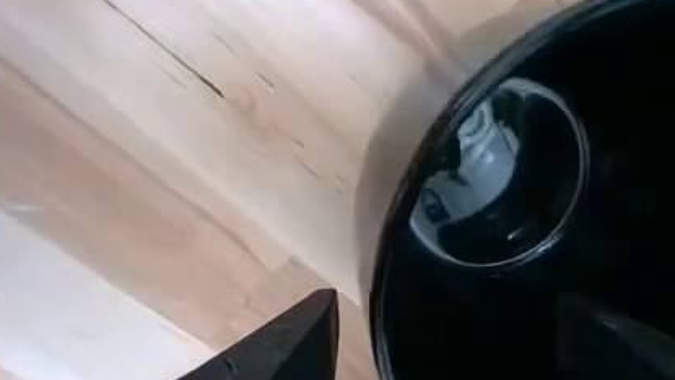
From the look of it, the spot at pixel 119,249 is 6.8 inches from the camera.
The distance from the camera to the spot at pixel 217,189 is 6.9 inches.
From where the picture was taken, the spot at pixel 262,361 is about 2.9 inches away.
Comparing the spot at pixel 165,330 and the spot at pixel 75,4, the smaller distance from the camera belongs to the spot at pixel 75,4.
The spot at pixel 209,28 is at a depth of 6.4 inches.
Looking through the camera, the spot at pixel 313,273 is about 7.4 inches away.
The segment joining the spot at pixel 209,28 and the spot at pixel 313,273 has a length of 3.4 inches.
